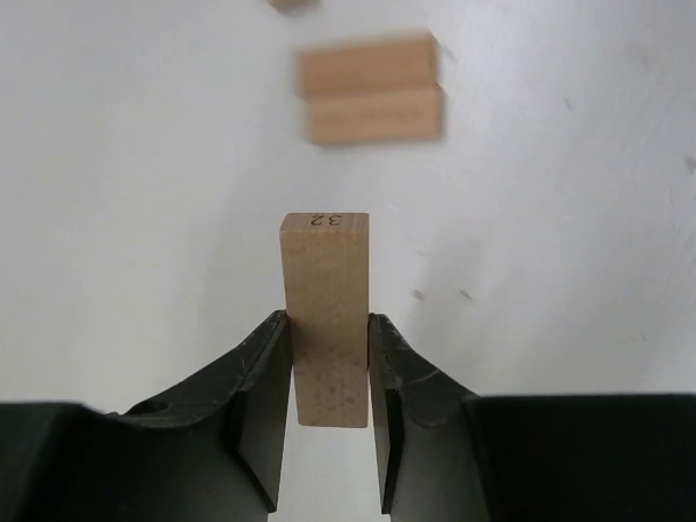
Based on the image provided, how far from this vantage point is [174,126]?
1.005 feet

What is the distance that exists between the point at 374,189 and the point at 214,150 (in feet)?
0.375

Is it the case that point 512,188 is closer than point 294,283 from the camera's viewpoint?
No

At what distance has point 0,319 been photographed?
1.368 feet

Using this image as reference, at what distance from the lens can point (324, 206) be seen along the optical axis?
0.909 ft

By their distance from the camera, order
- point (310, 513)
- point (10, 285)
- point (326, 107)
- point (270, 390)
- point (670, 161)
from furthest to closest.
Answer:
point (10, 285) > point (310, 513) > point (326, 107) > point (670, 161) > point (270, 390)

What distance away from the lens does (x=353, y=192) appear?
26.9 centimetres

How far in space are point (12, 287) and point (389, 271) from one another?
0.357 metres

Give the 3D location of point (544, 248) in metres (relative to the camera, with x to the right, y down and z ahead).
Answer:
(0.103, -0.006, 0.236)

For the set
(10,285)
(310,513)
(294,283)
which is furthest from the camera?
(10,285)

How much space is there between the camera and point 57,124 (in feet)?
1.133

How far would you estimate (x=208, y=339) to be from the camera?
329 mm

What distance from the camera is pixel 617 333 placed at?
0.754ft

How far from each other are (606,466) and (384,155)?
23.9 centimetres

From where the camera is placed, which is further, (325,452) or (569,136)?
(325,452)

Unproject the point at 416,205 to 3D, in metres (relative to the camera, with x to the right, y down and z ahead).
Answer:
(0.039, -0.031, 0.256)

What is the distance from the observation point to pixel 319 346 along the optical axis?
139 mm

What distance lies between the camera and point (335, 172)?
0.887 feet

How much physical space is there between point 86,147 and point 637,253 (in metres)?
0.371

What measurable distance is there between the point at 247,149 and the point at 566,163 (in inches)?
7.35

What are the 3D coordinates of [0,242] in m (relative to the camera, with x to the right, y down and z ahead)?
(-0.311, -0.017, 0.396)

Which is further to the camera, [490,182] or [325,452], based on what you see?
[325,452]

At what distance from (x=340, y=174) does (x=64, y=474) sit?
246 mm
